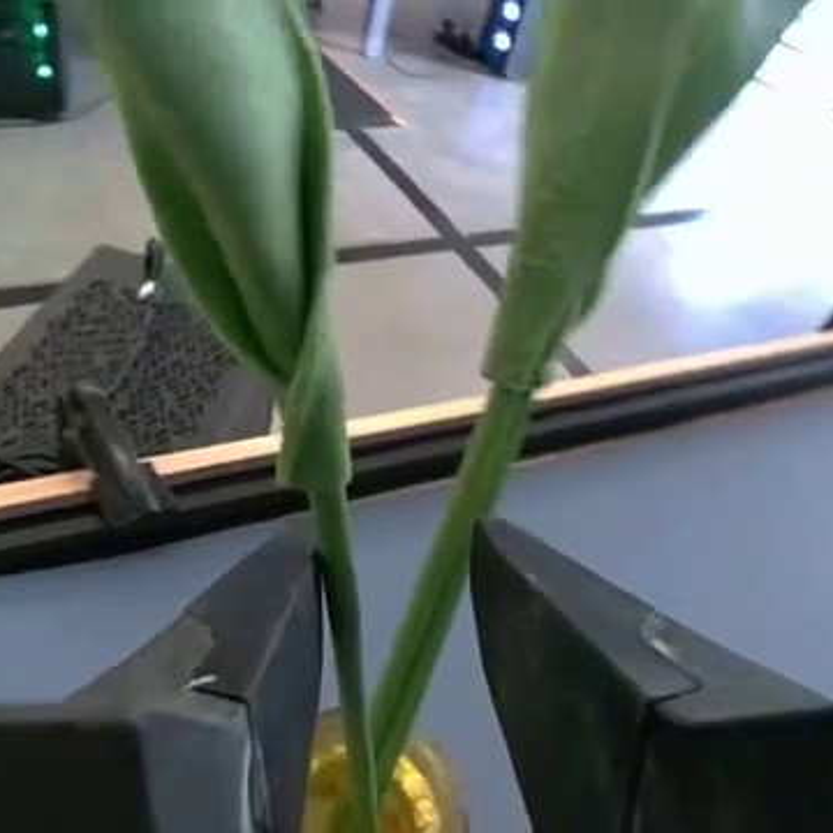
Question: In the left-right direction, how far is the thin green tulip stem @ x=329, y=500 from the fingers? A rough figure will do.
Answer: Left by 1 cm

